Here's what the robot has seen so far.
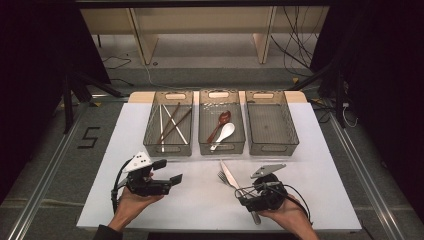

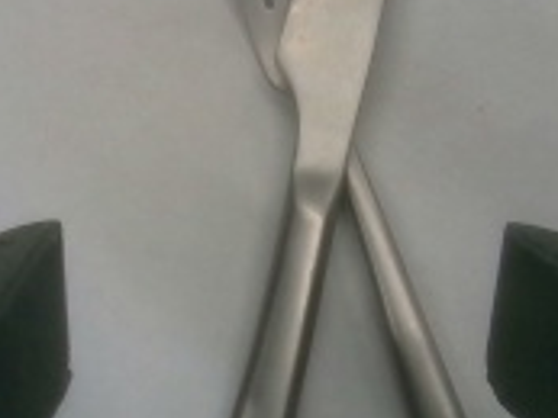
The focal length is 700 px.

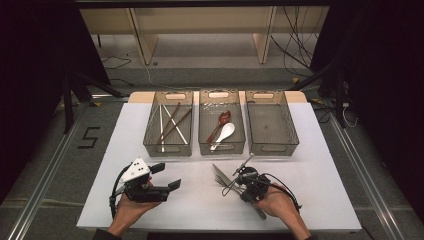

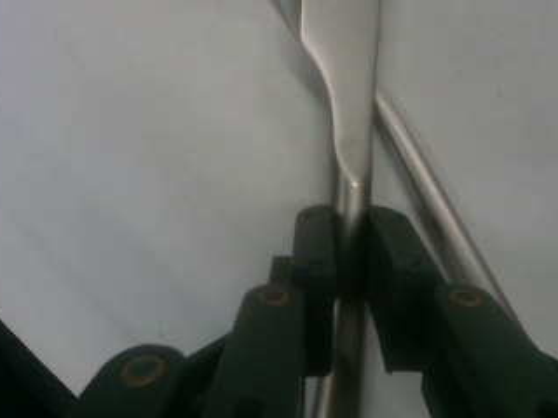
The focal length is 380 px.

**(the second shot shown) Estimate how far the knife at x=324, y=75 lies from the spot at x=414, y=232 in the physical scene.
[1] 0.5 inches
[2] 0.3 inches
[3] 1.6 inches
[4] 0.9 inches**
[3]

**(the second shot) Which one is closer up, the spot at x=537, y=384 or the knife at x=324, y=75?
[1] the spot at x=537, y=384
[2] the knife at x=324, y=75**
[1]

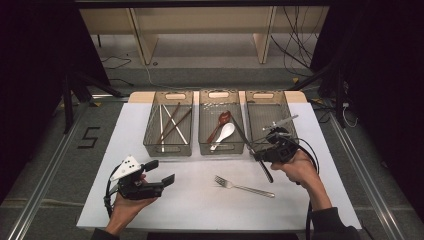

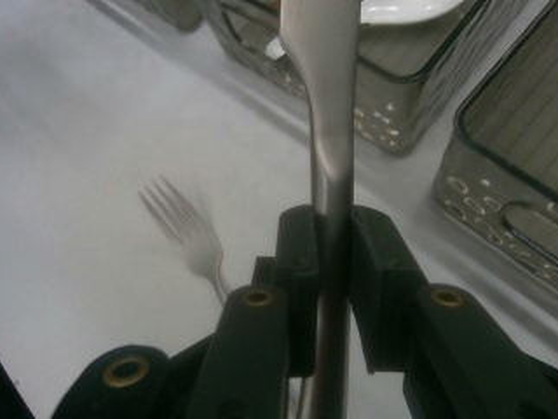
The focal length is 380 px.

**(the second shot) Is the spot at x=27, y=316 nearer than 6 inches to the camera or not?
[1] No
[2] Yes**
[2]

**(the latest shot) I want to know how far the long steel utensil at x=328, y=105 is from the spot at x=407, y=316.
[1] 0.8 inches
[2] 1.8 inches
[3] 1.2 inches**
[2]

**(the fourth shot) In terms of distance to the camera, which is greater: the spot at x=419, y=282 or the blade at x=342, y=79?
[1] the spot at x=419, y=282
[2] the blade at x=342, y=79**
[2]

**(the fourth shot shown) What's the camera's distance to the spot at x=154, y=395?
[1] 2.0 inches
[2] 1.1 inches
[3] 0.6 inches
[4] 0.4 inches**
[1]

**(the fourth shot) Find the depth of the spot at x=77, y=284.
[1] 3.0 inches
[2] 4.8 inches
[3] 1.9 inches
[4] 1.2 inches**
[2]

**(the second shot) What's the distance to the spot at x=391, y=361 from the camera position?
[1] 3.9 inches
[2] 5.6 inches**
[2]

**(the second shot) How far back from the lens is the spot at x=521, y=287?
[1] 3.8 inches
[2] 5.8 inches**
[1]

